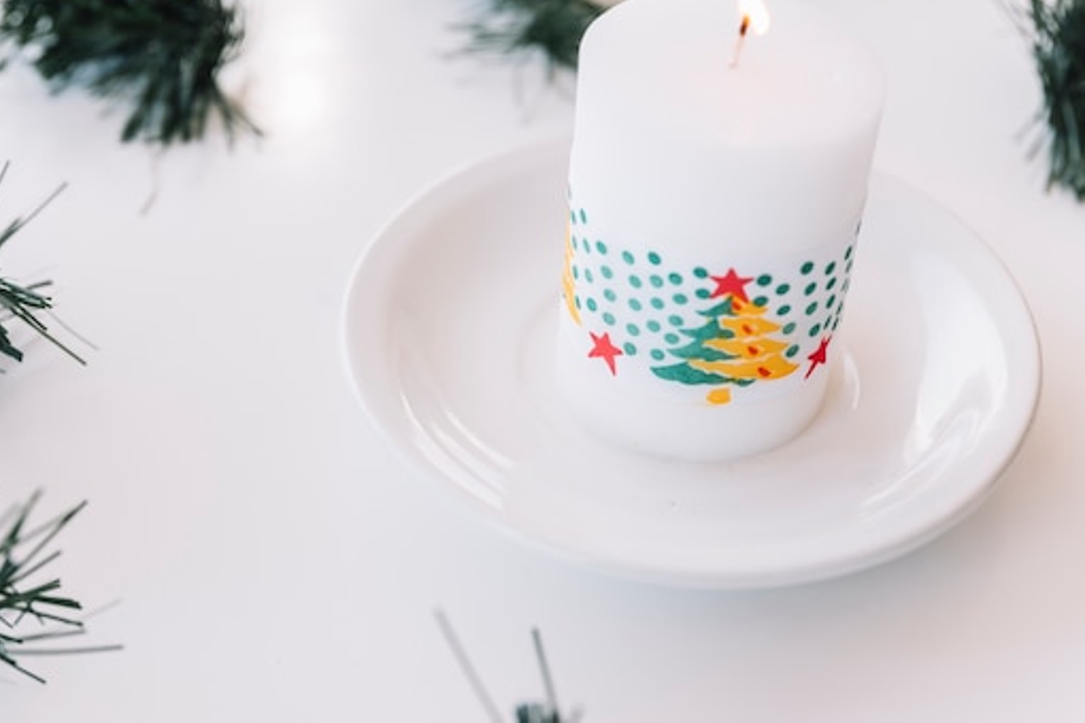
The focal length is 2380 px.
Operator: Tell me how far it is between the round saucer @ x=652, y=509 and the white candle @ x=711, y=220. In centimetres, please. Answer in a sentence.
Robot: The distance from the round saucer @ x=652, y=509 to the white candle @ x=711, y=220 is 6.3 cm.
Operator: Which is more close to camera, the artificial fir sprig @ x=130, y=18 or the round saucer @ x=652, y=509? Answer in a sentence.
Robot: Comparing how far the artificial fir sprig @ x=130, y=18 and the round saucer @ x=652, y=509 are from the camera, the nearer is the round saucer.
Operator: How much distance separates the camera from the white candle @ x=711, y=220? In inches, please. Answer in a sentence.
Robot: The range from the camera to the white candle @ x=711, y=220 is 18.4 in.
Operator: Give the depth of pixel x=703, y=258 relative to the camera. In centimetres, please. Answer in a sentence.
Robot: Pixel x=703, y=258 has a depth from the camera of 47.4 cm.
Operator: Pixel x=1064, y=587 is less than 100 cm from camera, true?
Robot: Yes
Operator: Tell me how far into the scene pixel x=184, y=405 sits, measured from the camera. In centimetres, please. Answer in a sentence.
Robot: In camera coordinates, pixel x=184, y=405 has a depth of 52.7 cm.
